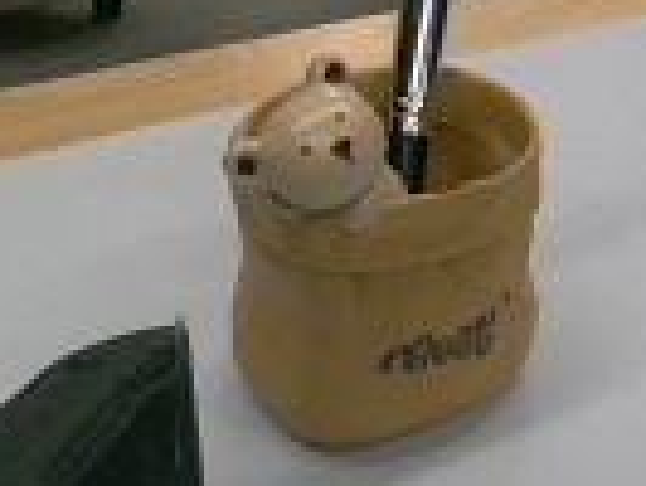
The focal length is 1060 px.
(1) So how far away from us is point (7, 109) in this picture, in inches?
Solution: Roughly 19.3 in.
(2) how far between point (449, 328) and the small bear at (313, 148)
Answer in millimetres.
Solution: Estimated: 65 mm.
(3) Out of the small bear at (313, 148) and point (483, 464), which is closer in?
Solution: Closer: the small bear at (313, 148)
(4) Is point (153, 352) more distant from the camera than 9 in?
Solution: no
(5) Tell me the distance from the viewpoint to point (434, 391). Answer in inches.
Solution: 10.8 in.
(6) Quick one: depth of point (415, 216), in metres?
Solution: Around 0.247 m.
